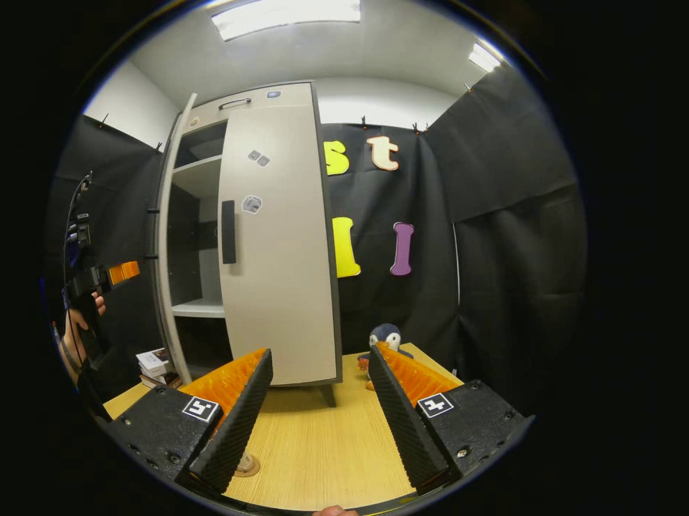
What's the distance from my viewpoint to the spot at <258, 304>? 41.0 centimetres
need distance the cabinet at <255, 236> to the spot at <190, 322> 48.1 centimetres
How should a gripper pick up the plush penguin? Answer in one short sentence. Close the jaws gently around its soft body and lift it without squeezing hard.
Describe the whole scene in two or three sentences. A tall, pale cabinet with dark sides stands on a light wooden surface, surrounded by black fabric. Colourful letter shapes hang on the fabric to its right, with a plush penguin below them, and some books lie to its left. A hand holding another gripper device with an orange tip is visible at the far left.
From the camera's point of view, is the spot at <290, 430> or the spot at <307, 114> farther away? the spot at <307, 114>
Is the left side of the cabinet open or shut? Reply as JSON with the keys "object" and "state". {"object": "left side of the cabinet", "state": "open"}
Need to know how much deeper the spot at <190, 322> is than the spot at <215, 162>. 12.4 centimetres
